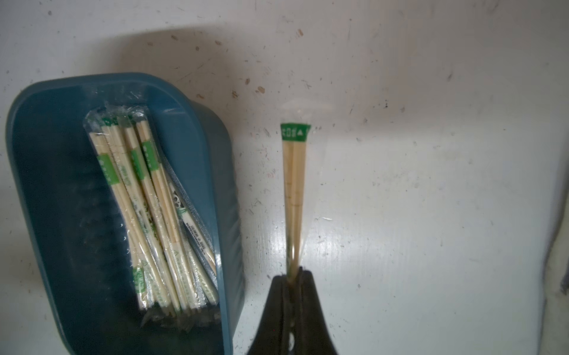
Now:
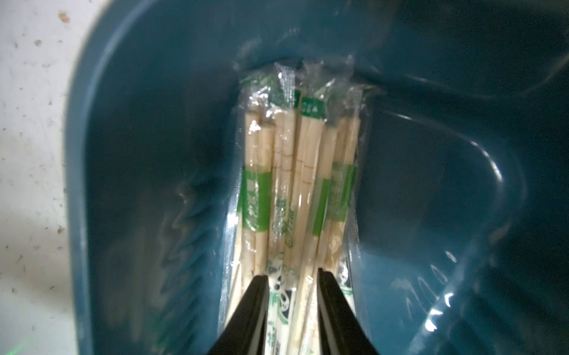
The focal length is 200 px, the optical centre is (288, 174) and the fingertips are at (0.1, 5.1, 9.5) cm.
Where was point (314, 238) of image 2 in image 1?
[142, 181]
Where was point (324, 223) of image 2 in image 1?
[144, 172]
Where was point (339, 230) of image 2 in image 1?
[156, 175]
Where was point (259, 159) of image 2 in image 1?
[101, 150]
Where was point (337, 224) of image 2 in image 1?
[154, 172]
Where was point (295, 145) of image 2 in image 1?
[113, 139]
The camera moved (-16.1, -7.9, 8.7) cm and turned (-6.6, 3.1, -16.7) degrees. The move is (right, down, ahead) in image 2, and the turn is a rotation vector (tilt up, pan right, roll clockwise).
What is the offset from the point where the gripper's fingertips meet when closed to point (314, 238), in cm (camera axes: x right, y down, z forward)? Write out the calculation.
In image 1: (142, 181)
Lens distortion: small
Corrected for the turn = (142, 181) rotated by (6.6, -3.1, 16.7) degrees = (130, 112)
Parallax in x = 130 - 314 = -184 px
Pixels from centre = 130 - 288 = -158 px
Depth = (focal length × move right - pixels from centre × move ahead) / parallax = (200 × (-16.1) - (-158) × 8.7) / (-184) = (-3220 - (-1374.6)) / (-184) = -1845.4 / (-184) = 10.0 cm
Right of the camera ≈ 1.4 cm
Down from the camera ≈ 3.0 cm
From the fingertips = (right, down, depth) - fingertips = (1.4, 3.0, 10.0) - (0.1, 5.1, 9.5) = (1.3, -2.1, 0.5) cm
Would the fingertips close on that exact spot? maybe
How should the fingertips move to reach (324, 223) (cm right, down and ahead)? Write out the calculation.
In image 1: (144, 172)
Lens distortion: small
Corrected for the turn = (144, 172) rotated by (6.6, -3.1, 16.7) degrees = (134, 103)
Parallax in x = 134 - 324 = -190 px
Pixels from centre = 134 - 288 = -154 px
Depth = (focal length × move right - pixels from centre × move ahead) / parallax = (200 × (-16.1) - (-154) × 8.7) / (-190) = (-3220 - (-1339.8)) / (-190) = -1880.2 / (-190) = 9.9 cm
Right of the camera = (x - centre x) × depth / focal length = (324 - 288) × 9.9 / 200 = 1.8 cm
Down from the camera = (y - centre y) × depth / focal length = (223 - 174) × 9.9 / 200 = 2.4 cm
From the fingertips = (right, down, depth) - fingertips = (1.8, 2.4, 9.9) - (0.1, 5.1, 9.5) = (1.7, -2.7, 0.4) cm
Would the fingertips close on that exact spot? no
